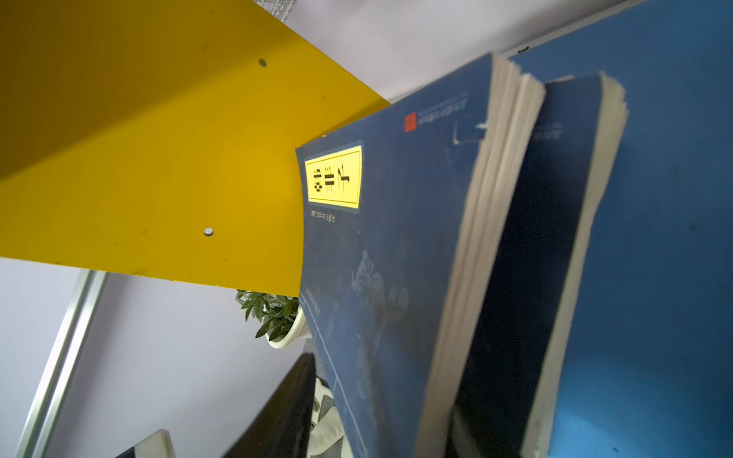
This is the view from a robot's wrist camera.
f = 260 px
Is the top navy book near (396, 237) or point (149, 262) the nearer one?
the top navy book near (396, 237)
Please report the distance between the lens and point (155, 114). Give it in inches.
~6.6 inches
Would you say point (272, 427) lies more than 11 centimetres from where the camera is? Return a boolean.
false
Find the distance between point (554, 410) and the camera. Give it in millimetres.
~108 millimetres
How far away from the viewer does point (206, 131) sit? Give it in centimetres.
~18.4 centimetres
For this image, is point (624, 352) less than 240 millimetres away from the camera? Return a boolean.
true
